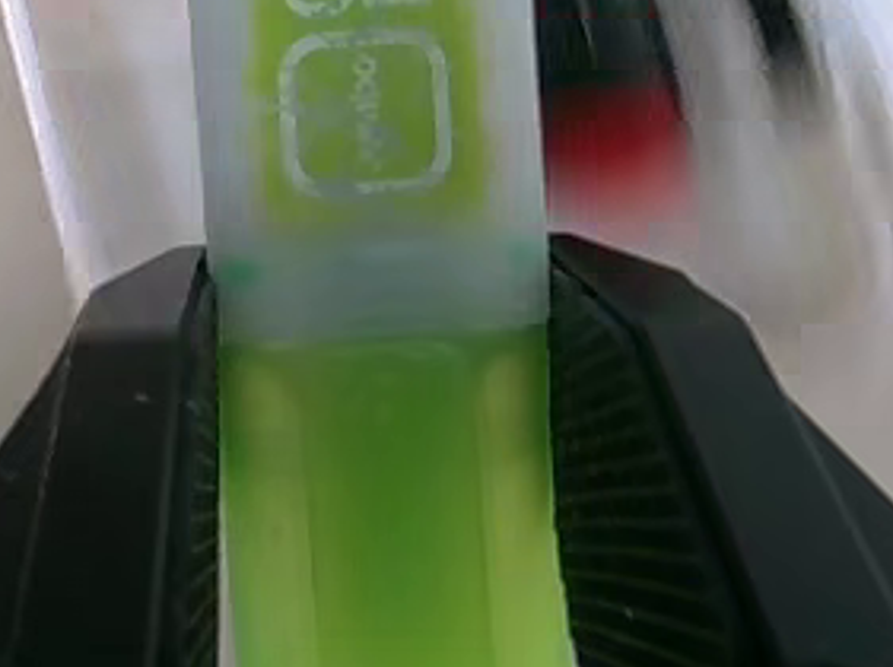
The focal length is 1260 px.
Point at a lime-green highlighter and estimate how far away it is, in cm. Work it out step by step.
Location: (347, 204)
Opposite edges: (199, 103), (539, 81)
Apparent span = √((539 − 199)² + (103 − 81)²) = 341 px
Physical span ≈ 2.3 cm
Distance = focal length × physical span ÷ apparent span = 1260 × 2.3 ÷ 341 = 8.5 cm
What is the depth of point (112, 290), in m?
0.084
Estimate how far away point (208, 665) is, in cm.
7.1
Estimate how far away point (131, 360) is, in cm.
7.4
